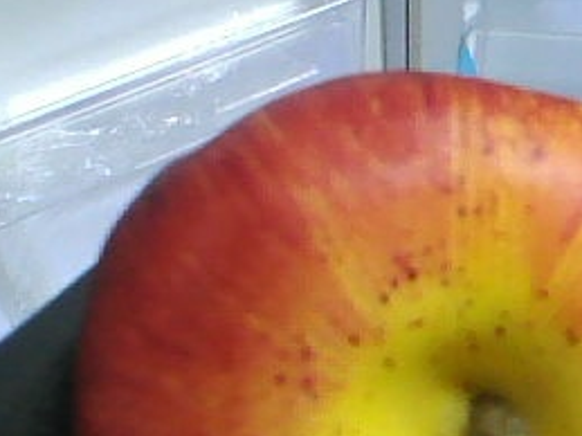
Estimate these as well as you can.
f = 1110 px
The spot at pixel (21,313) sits 894 mm from the camera.
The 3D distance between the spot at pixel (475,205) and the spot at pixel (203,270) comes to 22 mm.
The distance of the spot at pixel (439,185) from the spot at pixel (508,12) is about 1346 mm.
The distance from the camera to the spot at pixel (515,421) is 92 mm.
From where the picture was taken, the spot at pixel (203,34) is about 748 mm away.
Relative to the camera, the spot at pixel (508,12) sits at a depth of 1386 mm.
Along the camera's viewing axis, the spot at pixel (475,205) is 91 mm out.
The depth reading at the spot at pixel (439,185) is 91 mm.
